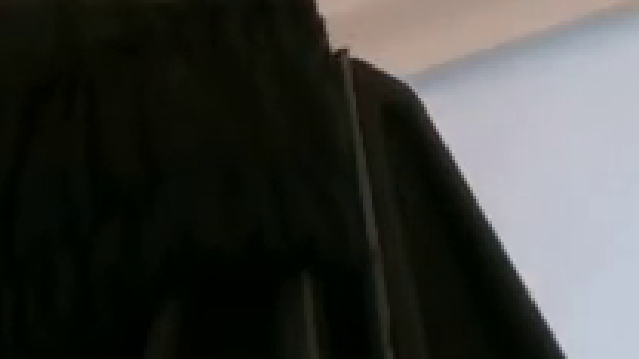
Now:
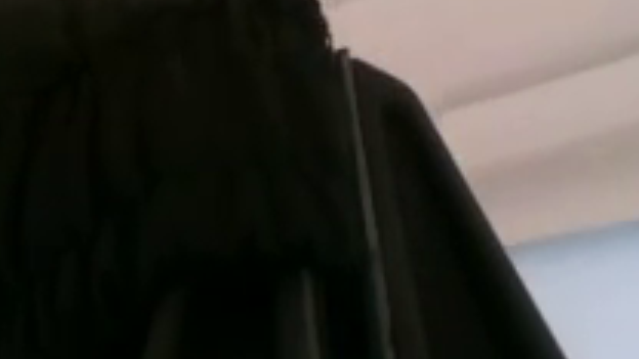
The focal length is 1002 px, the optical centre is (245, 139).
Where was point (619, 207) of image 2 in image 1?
[566, 9]
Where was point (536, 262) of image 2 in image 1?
[487, 77]
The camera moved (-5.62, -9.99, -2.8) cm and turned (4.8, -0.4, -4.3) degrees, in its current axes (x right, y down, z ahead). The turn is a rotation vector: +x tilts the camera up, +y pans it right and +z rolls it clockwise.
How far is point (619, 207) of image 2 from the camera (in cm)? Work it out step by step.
Match in image 1: (566, 9)
Lens distortion: small
Without the rotation = (566, 9) rotated by (-4.8, 0.4, 4.3) degrees = (577, 118)
Parallax in y = 118 - 207 = -89 px
Pixels from centre = 118 - 139 = -21 px
Depth = (focal length · move down - pixels from centre · move ahead) / parallax = (1002 · (-9.99) - (-21) · (-2.8)) / (-89) = (-10009.98 - 58.8) / (-89) = -10068.78 / (-89) = 113.1 cm
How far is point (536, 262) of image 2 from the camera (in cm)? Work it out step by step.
Match in image 1: (487, 77)
Lens distortion: small
Without the rotation = (487, 77) rotated by (-4.8, 0.4, 4.3) degrees = (495, 180)
Parallax in y = 180 - 262 = -82 px
Pixels from centre = 180 - 139 = 41 px
Depth = (focal length · move down - pixels from centre · move ahead) / parallax = (1002 · (-9.99) - 41 · (-2.8)) / (-82) = (-10009.98 - (-114.8)) / (-82) = -9895.18 / (-82) = 120.7 cm
